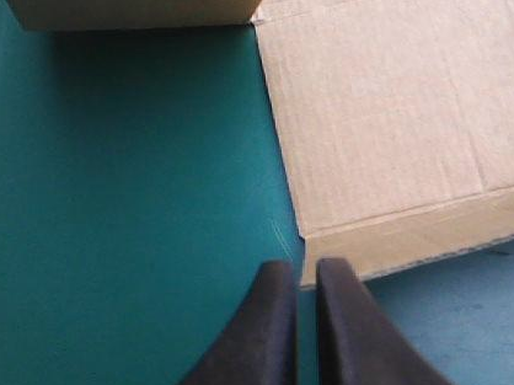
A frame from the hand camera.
Getting the TCP in line with the box near x=478, y=58 takes 8.1 centimetres to the right and 1.2 centimetres up.
In the pointing direction, the distance still to close between the jaws and the box near x=478, y=58 is 16.6 centimetres.
